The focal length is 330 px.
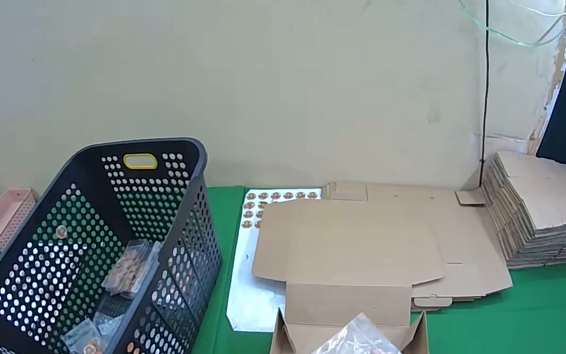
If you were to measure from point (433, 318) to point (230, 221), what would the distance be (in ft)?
2.041

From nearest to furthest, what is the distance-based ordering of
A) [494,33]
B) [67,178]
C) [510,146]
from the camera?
1. [494,33]
2. [67,178]
3. [510,146]

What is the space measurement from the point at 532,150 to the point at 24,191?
210.5cm

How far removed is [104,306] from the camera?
2.515 ft

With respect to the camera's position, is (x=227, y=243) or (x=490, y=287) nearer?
(x=490, y=287)

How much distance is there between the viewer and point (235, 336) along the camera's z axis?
702 mm

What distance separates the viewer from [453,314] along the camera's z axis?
65.4 cm

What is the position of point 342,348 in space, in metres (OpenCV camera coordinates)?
(0.091, 0.251, 0.430)

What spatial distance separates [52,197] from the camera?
0.675 m

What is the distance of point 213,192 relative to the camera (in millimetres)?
1022

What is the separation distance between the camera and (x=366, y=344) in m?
0.434

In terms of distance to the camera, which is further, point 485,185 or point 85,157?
point 485,185

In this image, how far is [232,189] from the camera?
3.427 feet

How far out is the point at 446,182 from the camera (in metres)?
0.997

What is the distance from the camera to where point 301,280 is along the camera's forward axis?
2.463 feet

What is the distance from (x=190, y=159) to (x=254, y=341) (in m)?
0.464

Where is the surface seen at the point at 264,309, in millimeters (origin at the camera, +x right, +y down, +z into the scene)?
(-45, 323, 749)

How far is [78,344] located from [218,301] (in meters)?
0.405

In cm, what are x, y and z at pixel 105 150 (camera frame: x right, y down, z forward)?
(-45.5, -8.1, 75.0)

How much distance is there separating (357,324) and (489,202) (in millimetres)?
763

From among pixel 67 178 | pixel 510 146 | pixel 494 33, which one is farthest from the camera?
pixel 510 146

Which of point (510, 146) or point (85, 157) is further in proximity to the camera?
point (510, 146)

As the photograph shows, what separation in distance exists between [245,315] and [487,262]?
2.223ft
